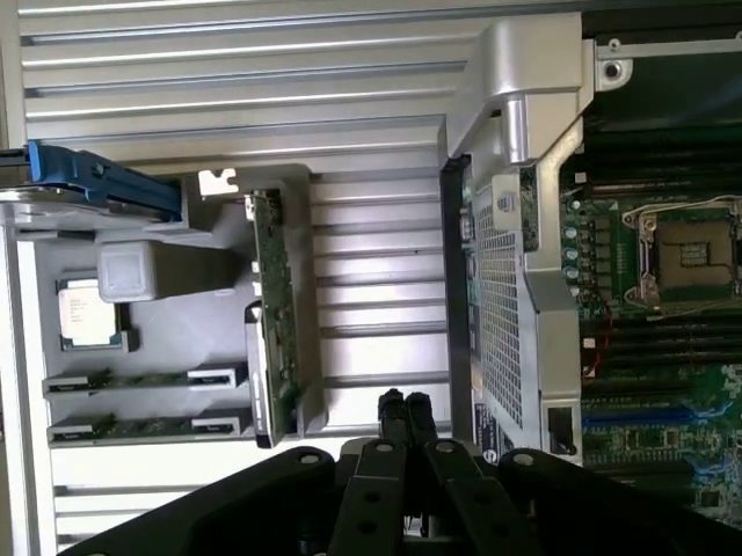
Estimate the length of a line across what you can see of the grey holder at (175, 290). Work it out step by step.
Physical size ~ 2.7 cm
Edge pixels: (170, 243), (174, 295)
Apparent size = sqrt((174 - 170)**2 + (295 - 243)**2) = 52 px
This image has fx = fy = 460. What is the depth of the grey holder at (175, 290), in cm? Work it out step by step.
Distance from the camera = focal length * physical size / apparent size = 460 * 2.7 / 52 = 23.9 cm
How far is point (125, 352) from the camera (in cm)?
33.9
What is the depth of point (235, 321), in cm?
34.5
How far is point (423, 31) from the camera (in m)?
0.34
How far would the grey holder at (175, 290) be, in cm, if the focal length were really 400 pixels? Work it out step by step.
Distance from the camera = focal length * physical size / apparent size = 400 * 2.7 / 52 = 20.8 cm
